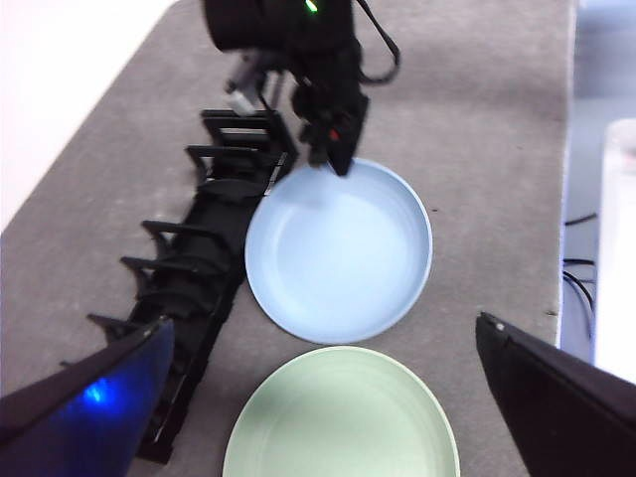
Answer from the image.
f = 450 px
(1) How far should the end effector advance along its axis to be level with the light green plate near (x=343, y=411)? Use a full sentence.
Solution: The remaining forward travel before the fingers are even with the light green plate near (x=343, y=411) is 22.1 centimeters.
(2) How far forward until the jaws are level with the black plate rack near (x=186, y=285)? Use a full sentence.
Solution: Moving straight along its axis, the tool tip reaches the level of the black plate rack near (x=186, y=285) after 35.6 centimeters.
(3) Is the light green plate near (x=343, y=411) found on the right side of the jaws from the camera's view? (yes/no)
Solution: yes
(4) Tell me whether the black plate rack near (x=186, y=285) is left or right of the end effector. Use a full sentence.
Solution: The black plate rack near (x=186, y=285) lies to the gripper's left.
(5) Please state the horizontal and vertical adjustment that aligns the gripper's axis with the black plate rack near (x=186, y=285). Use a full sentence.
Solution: It's 16.1 centimeters to the left and 16.2 centimeters down in the gripper's frame.
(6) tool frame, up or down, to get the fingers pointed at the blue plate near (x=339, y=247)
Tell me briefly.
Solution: Go down.
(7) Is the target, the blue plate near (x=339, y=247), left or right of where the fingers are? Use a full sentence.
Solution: The lateral correction needed for the blue plate near (x=339, y=247) is to the right.
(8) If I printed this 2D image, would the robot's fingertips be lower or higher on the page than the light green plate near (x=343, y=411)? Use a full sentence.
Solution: In the 2D image, the robot's fingertips appear higher than the light green plate near (x=343, y=411).
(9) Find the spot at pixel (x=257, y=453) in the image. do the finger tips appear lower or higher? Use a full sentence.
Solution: The finger tips are higher in the image.
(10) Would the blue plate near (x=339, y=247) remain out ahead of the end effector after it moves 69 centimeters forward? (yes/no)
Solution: no
